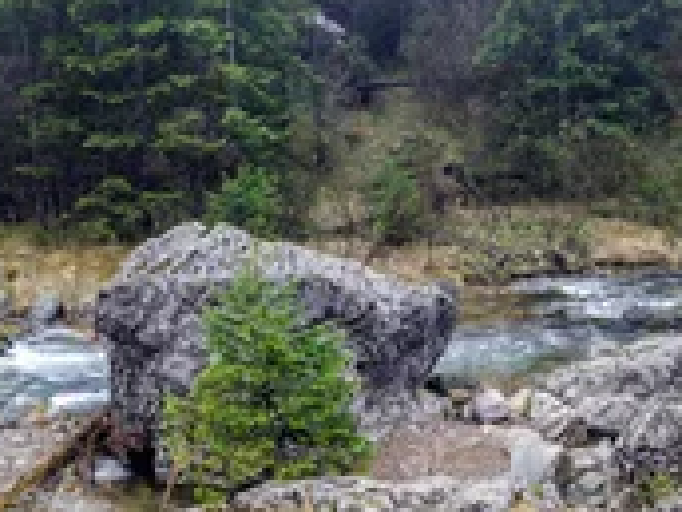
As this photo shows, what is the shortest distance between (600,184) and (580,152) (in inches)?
45.6

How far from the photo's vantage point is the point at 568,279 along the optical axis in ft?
109

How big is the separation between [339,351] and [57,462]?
385cm

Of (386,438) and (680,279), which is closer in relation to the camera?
(386,438)

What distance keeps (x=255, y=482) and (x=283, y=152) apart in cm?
2351

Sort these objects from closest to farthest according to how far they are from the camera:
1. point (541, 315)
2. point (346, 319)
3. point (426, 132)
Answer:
point (346, 319) → point (541, 315) → point (426, 132)

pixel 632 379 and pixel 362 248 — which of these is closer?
pixel 632 379

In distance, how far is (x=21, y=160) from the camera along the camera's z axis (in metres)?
36.5

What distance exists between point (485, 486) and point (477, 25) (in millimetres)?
34814

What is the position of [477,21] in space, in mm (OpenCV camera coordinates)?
(5001, -8475, 45920)

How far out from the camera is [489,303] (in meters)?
29.8

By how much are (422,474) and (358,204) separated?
22794 mm

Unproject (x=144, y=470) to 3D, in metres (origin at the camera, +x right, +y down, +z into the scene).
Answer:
(-2.41, 2.65, 15.95)

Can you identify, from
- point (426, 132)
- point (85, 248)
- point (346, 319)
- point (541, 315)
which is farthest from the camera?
point (426, 132)

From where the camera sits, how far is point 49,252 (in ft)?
110

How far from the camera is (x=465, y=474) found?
14873 mm

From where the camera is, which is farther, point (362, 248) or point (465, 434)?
point (362, 248)

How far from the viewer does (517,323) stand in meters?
27.1

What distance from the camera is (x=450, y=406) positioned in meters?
17.7

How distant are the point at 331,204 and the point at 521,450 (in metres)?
23.7

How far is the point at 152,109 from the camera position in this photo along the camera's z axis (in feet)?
111

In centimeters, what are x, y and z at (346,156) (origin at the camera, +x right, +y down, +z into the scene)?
(24, -319, 4115)

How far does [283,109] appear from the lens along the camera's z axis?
3637cm
